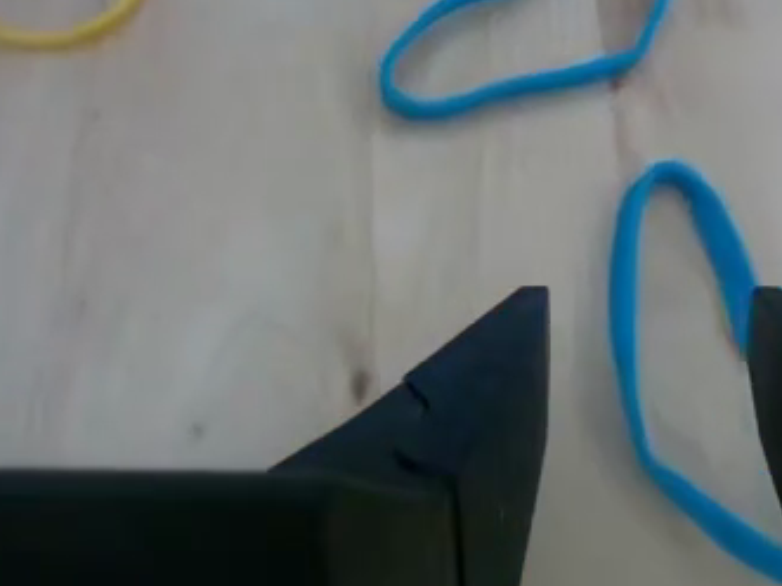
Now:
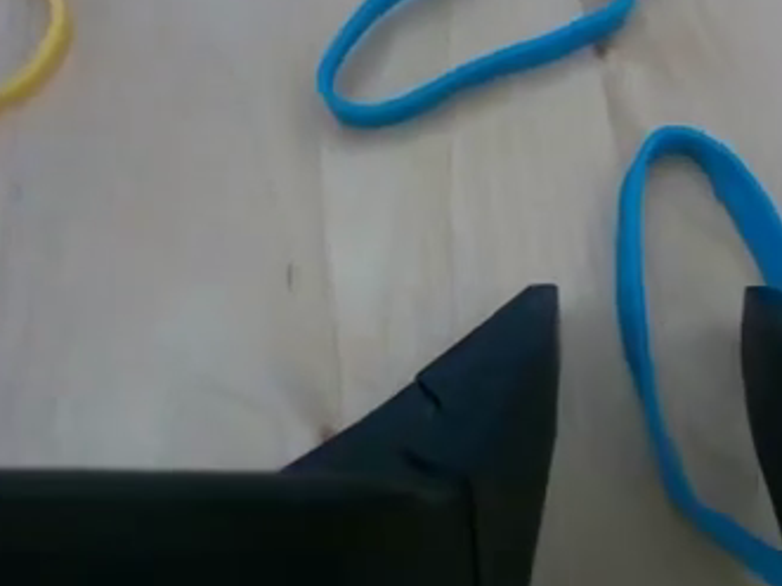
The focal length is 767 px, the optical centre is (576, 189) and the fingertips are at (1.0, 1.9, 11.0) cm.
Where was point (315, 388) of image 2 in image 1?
[354, 343]
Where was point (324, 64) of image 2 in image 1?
[386, 59]
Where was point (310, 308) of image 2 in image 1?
[354, 271]
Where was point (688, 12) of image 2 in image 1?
[687, 65]
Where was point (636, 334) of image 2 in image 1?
[624, 336]
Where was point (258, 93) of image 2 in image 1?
[319, 74]
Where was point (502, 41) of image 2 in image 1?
[537, 64]
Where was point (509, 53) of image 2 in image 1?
[541, 76]
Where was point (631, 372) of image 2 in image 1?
[617, 371]
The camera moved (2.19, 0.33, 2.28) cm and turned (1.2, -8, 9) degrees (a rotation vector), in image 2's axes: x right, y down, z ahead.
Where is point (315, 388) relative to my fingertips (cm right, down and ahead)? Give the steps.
Same point in image 1: (354, 343)
Lens distortion: small
Without the rotation = (354, 343) rotated by (-1.2, 8, -9) degrees = (492, 379)
Shift in x = 492 - 315 = 177 px
Pixels from centre = 492 - 576 = -84 px
Depth = (focal length * move right - pixels from centre * move ahead) / shift = (767 * 2.19 - (-84) * 2.28) / 177 = (1679.73 - (-191.52)) / 177 = 1871.25 / 177 = 10.6 cm
Right of the camera = (x - centre x) * depth / focal length = (315 - 576) * 10.6 / 767 = -3.6 cm
Down from the camera = (y - centre y) * depth / focal length = (388 - 189) * 10.6 / 767 = 2.8 cm
Offset = (right, down, depth) - fingertips = (-3.6, 2.8, 10.6) - (1.0, 1.9, 11.0) = (-4.6, 0.9, -0.4) cm
Is that point where the fingertips would close? maybe
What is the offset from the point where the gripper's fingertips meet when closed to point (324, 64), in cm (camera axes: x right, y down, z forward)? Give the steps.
Same point in image 1: (386, 59)
Lens distortion: small
Without the rotation = (386, 59) rotated by (-1.2, 8, -9) degrees = (480, 101)
Shift in x = 480 - 324 = 156 px
Pixels from centre = 480 - 576 = -96 px
Depth = (focal length * move right - pixels from centre * move ahead) / shift = (767 * 2.19 - (-96) * 2.28) / 156 = (1679.73 - (-218.88)) / 156 = 1898.61 / 156 = 12.2 cm
Right of the camera = (x - centre x) * depth / focal length = (324 - 576) * 12.2 / 767 = -4.0 cm
Down from the camera = (y - centre y) * depth / focal length = (64 - 189) * 12.2 / 767 = -2.0 cm
Offset = (right, down, depth) - fingertips = (-4.0, -2.0, 12.2) - (1.0, 1.9, 11.0) = (-5.0, -3.9, 1.2) cm
Is that point where the fingertips would close? no
